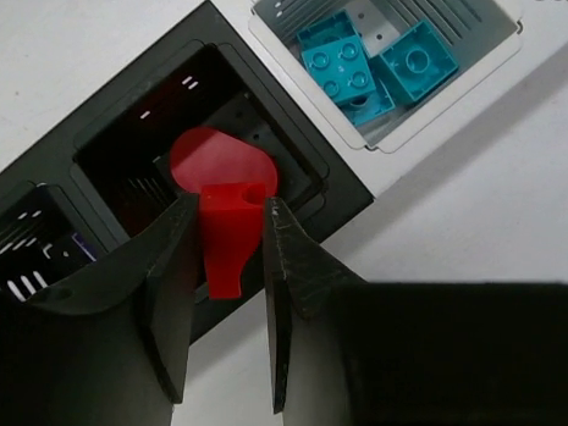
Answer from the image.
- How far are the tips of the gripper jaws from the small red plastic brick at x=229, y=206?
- 0.6 inches
